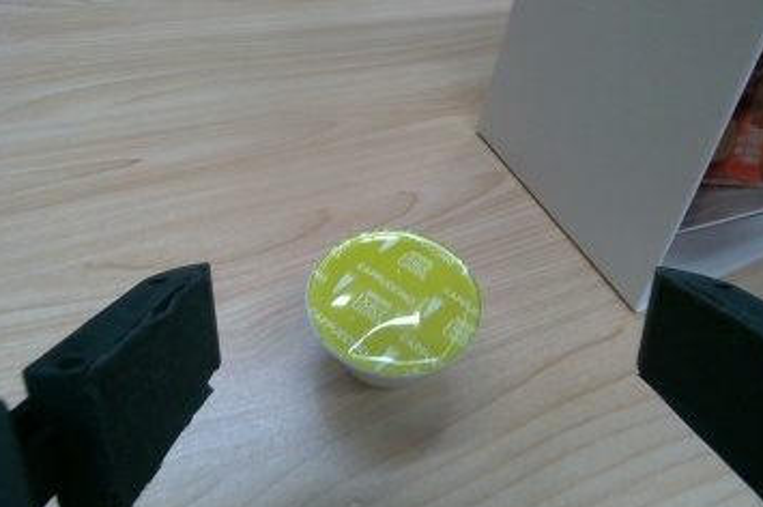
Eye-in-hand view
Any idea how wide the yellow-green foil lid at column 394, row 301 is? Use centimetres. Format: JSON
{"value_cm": 5.2}
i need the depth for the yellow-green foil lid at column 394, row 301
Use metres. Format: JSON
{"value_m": 0.139}
